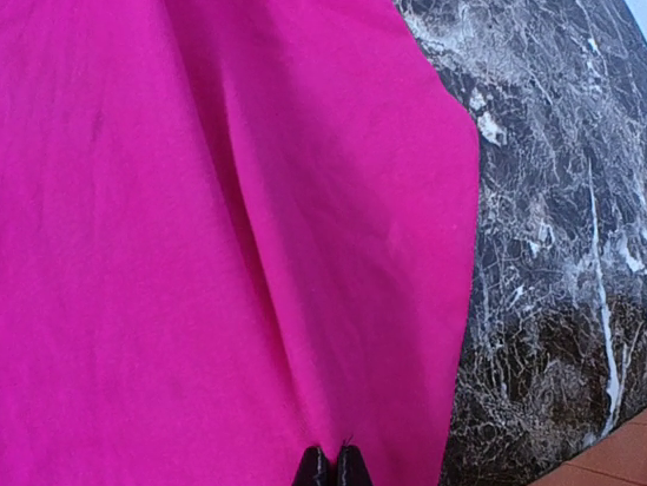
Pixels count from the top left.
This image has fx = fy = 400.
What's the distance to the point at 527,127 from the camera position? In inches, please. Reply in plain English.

The point at 527,127 has a depth from the camera of 6.7 inches.

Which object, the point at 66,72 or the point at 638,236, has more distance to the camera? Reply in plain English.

Of the pair the point at 66,72 and the point at 638,236, the one farther out is the point at 638,236.

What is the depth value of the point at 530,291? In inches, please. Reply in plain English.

Measured from the camera, the point at 530,291 is 6.3 inches away.

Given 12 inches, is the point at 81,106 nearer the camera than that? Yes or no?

yes

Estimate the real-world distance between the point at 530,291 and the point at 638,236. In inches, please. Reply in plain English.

The point at 530,291 and the point at 638,236 sit about 3.3 inches from each other.

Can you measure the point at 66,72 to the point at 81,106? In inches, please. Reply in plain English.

Measured point to point, the point at 66,72 and the point at 81,106 are 0.9 inches apart.

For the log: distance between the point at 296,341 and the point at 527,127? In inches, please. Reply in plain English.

The point at 296,341 and the point at 527,127 are 5.6 inches apart.

